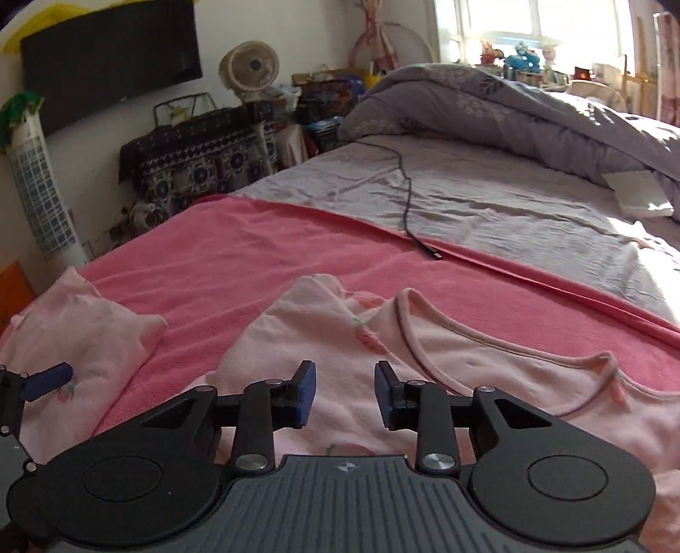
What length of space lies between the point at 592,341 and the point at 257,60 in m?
1.512

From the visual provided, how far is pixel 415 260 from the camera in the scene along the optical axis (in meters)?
0.330

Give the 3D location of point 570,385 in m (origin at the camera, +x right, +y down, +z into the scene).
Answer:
(0.164, 0.068, 0.184)

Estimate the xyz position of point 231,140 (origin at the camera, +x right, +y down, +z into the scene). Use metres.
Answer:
(-0.543, -0.720, 1.313)

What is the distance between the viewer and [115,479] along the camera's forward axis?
0.042 metres

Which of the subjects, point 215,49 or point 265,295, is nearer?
point 265,295

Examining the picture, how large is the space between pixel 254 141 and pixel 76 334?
1.454 metres

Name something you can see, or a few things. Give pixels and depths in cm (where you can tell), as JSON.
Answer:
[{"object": "grey sheet", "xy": [488, 204], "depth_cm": 44.3}, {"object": "shirt", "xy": [340, 340], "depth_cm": 22.7}, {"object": "black cable", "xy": [407, 199]}]

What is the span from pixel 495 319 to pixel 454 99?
72.1cm

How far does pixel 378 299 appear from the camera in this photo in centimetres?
27.4

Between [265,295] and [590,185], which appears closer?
[265,295]

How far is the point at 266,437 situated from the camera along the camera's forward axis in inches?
2.57

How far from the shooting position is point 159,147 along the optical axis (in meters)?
1.057

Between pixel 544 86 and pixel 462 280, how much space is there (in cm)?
267.4

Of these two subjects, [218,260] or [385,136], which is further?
[385,136]

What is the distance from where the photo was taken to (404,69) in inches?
30.40

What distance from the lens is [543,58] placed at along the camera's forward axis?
171.8 centimetres

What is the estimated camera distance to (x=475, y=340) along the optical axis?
235 mm
